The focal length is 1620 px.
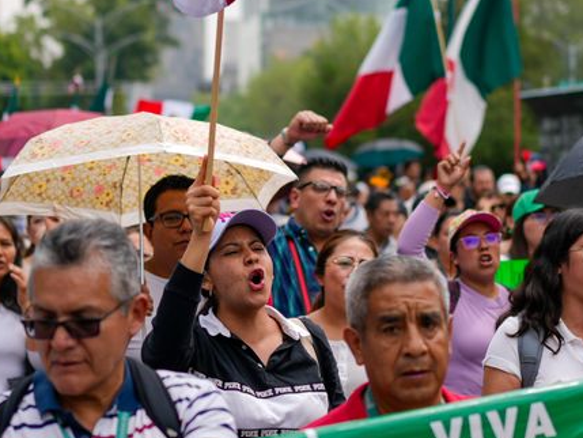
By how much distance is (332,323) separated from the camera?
657cm

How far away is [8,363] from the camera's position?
21.8ft

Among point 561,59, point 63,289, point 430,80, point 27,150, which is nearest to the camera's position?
point 63,289

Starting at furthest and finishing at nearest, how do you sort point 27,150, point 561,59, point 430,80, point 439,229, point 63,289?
point 561,59 > point 430,80 > point 439,229 > point 27,150 > point 63,289

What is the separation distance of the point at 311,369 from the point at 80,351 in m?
1.80

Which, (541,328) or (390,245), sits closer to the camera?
(541,328)

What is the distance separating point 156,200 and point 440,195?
1.24 m

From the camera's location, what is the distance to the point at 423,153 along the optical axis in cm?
3413

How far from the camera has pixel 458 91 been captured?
13758mm

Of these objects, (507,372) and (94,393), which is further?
(507,372)

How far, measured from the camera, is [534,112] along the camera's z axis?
111ft

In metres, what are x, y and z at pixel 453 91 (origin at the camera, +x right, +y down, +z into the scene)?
(1.38, -1.08, 13.83)

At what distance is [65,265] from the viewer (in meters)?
3.51

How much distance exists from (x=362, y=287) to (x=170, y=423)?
0.70m

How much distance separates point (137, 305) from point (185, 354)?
1268 millimetres

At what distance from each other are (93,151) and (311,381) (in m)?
1.68

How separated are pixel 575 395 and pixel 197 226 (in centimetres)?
130

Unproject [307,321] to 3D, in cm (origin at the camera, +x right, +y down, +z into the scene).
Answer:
(5, 35, 551)

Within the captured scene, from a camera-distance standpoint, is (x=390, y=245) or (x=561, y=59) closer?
(x=390, y=245)

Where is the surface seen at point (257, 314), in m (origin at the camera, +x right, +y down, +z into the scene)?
(-0.11, 0.31, 5.21)

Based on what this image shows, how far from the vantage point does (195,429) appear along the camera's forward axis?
365 cm

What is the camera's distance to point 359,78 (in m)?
13.4

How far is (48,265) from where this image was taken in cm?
352
